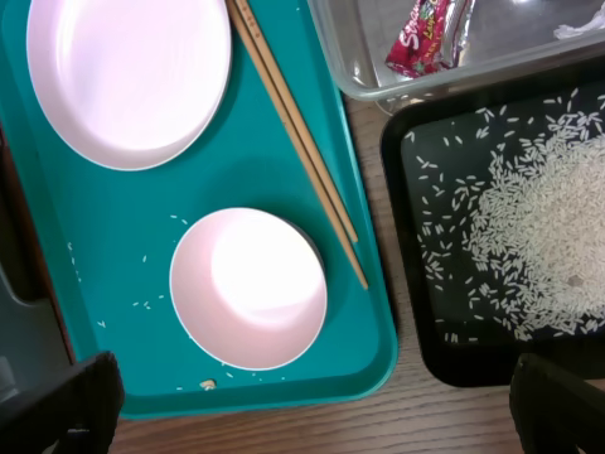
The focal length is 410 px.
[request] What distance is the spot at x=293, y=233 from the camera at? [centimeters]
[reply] about 31.6 cm
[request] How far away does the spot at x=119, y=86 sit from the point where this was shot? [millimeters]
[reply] about 343 mm
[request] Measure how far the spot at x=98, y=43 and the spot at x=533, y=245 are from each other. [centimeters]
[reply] about 37.2 cm
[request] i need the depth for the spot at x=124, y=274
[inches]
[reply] about 14.8 in
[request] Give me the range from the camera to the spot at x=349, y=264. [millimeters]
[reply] about 311 mm
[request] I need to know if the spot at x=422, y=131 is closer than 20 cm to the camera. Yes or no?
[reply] no
